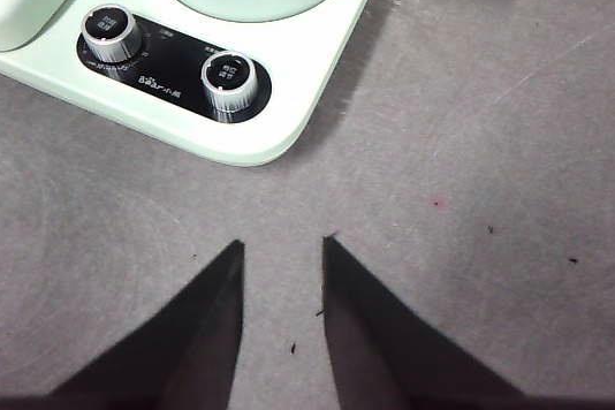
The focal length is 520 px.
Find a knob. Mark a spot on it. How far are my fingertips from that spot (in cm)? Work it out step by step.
Where the fingertips would meet: at (285, 256), depth ≈ 12.3 cm
Knob: at (112, 32), depth ≈ 32.4 cm
Forward = object depth - fingertip depth = 32.4 - 12.3 = 20.1 cm
Right of the fingertips ≈ -10.6 cm
Down from the fingertips ≈ -9.1 cm
Straight-line distance = sqrt(forward^2 + right^2 + down^2) = sqrt(20.1^2 + (-10.6)^2 + (-9.1)^2) = 24.5 cm
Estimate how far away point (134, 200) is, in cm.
35.2
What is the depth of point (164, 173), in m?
0.36
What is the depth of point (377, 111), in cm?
38.4
